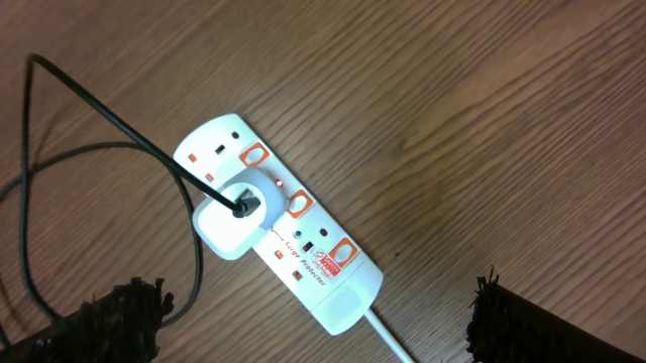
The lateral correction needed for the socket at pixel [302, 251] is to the left.
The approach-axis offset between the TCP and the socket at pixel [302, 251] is 14.7 centimetres.
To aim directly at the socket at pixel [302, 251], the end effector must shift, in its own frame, down.
